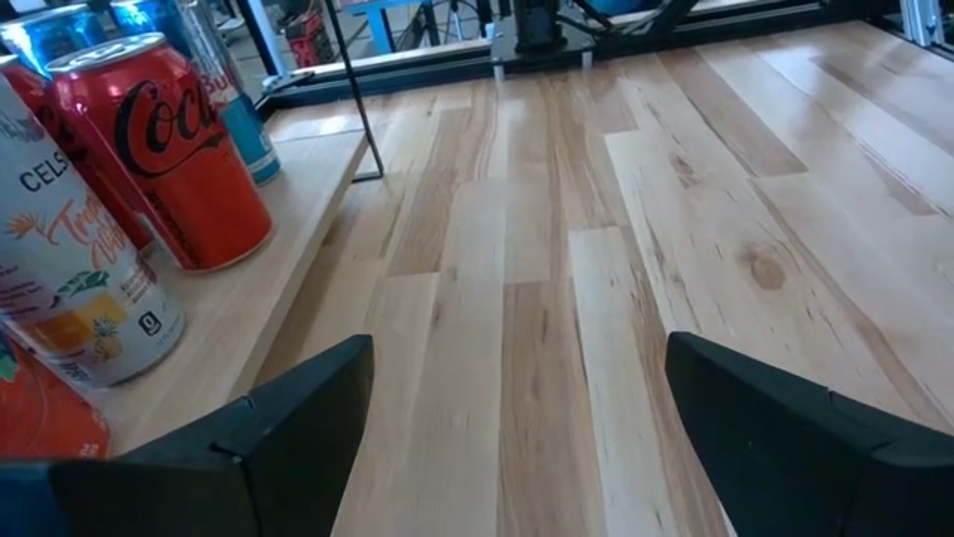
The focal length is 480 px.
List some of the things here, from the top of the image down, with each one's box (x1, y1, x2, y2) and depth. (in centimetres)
blue can: [112, 0, 280, 185]; 29.7 cm
blue can: [0, 4, 107, 78]; 28.8 cm
red coca-cola can: [48, 33, 271, 271]; 22.7 cm
red coca-cola can: [0, 55, 154, 251]; 25.4 cm
white celsius can: [0, 76, 185, 388]; 19.8 cm
wooden board: [91, 133, 367, 455]; 25.7 cm
orange can: [0, 334, 109, 459]; 16.8 cm

